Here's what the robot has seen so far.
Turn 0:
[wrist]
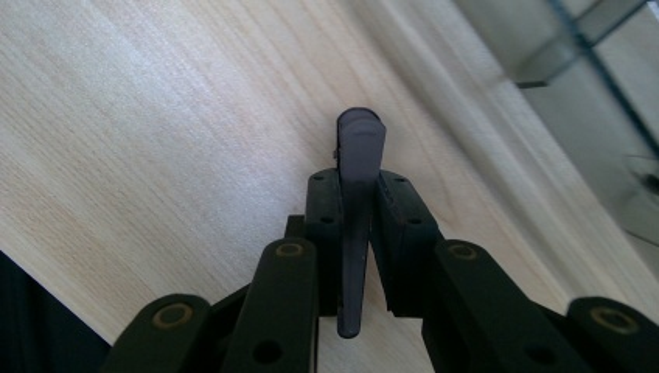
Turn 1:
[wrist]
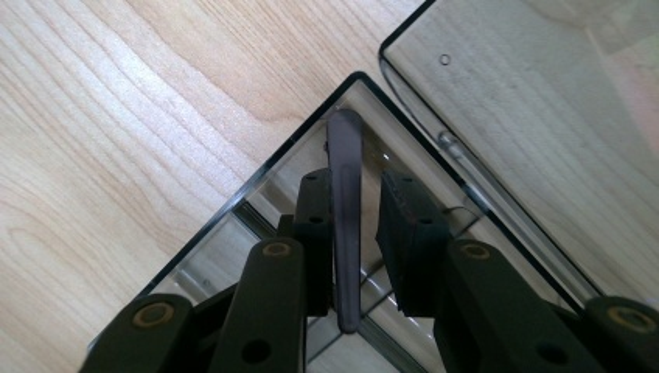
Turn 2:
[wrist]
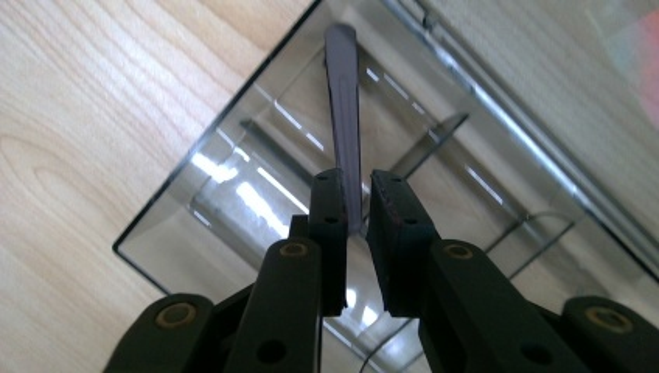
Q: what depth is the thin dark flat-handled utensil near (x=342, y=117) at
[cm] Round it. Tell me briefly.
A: Looks like 13 centimeters.
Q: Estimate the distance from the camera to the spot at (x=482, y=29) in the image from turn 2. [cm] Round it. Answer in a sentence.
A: The spot at (x=482, y=29) in the image from turn 2 sits about 14 centimeters away.
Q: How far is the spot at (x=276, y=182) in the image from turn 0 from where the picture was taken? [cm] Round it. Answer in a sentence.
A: It's about 12 centimeters away.
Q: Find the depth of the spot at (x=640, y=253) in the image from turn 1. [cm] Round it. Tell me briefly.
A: 14 centimeters.
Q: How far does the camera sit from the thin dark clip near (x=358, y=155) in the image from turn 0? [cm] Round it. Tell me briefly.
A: Estimated at 9 centimeters.
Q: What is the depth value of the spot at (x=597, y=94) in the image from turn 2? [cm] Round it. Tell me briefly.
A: Estimated at 14 centimeters.
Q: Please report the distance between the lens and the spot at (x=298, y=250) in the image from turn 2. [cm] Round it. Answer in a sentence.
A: The spot at (x=298, y=250) in the image from turn 2 sits about 7 centimeters away.
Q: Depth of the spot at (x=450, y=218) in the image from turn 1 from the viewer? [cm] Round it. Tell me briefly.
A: About 14 centimeters from the camera.
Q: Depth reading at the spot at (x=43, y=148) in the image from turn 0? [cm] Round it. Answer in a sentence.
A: It's about 12 centimeters away.
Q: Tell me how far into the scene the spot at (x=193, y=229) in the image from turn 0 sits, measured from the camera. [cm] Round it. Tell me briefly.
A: Roughly 12 centimeters.
